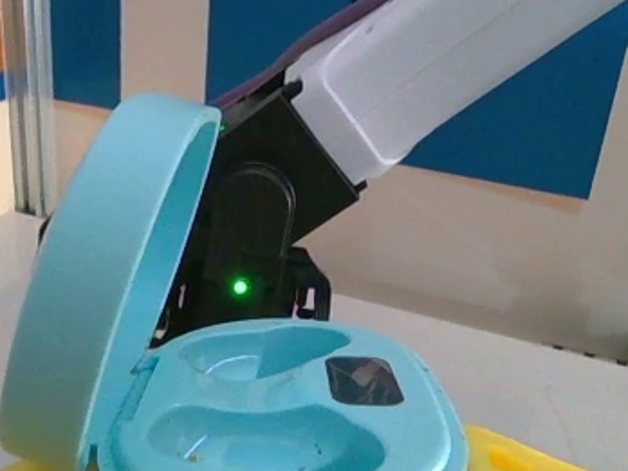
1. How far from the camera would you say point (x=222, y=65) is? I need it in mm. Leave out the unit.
776
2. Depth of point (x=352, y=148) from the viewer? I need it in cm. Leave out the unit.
29.4
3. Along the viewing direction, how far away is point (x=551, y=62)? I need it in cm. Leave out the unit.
66.6
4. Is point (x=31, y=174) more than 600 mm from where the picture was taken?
Yes.
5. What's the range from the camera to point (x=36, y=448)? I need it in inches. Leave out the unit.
2.9
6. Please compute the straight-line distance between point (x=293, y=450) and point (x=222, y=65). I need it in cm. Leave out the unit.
73.6
